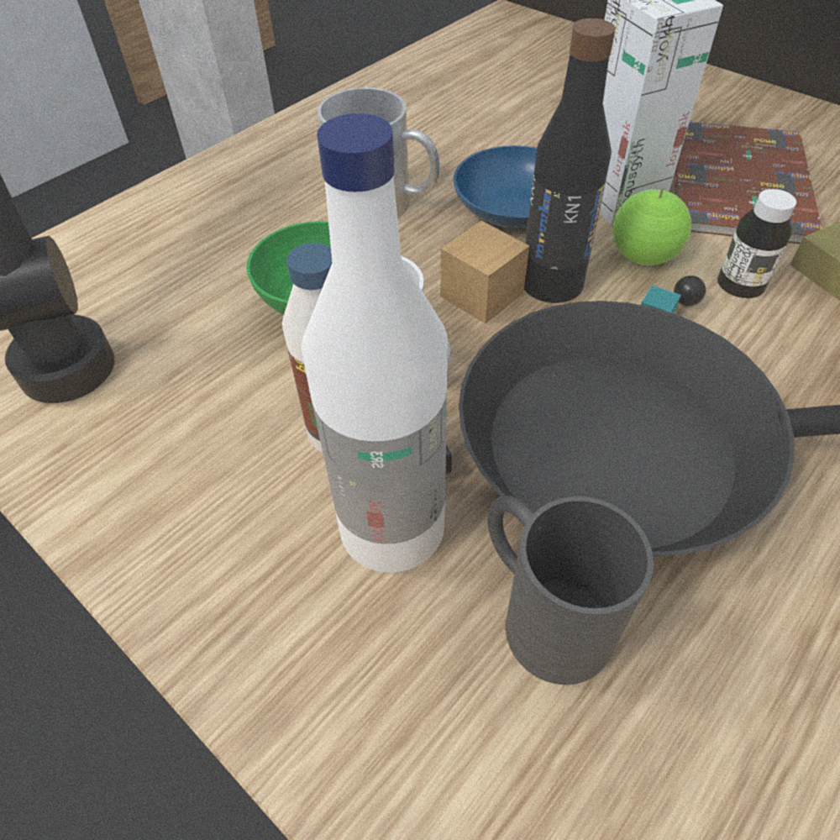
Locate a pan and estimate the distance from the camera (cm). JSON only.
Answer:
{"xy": [633, 421], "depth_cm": 56.2}

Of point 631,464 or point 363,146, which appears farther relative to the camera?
point 631,464

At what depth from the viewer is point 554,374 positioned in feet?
1.96

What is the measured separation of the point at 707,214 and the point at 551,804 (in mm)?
581

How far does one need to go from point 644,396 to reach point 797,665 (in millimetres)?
227

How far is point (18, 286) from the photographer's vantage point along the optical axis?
0.51 m

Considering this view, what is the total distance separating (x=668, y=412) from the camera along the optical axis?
1.862 feet

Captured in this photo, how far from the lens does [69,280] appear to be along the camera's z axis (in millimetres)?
561

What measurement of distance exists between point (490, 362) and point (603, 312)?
4.37 inches

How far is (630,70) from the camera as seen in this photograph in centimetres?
62.6

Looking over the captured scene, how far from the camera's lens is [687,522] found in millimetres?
503

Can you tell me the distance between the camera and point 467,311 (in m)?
0.65

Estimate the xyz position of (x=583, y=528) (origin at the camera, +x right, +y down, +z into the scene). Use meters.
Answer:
(0.097, 0.065, 0.418)

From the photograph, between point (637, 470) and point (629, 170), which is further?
point (629, 170)

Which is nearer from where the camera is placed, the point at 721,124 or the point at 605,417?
the point at 605,417

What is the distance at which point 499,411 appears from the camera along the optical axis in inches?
22.49

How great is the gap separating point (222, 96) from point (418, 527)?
1374 millimetres

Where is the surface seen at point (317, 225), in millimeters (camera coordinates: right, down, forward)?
(-98, -185, 670)

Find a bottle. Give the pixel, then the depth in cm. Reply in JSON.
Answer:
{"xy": [570, 171], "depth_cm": 55.3}
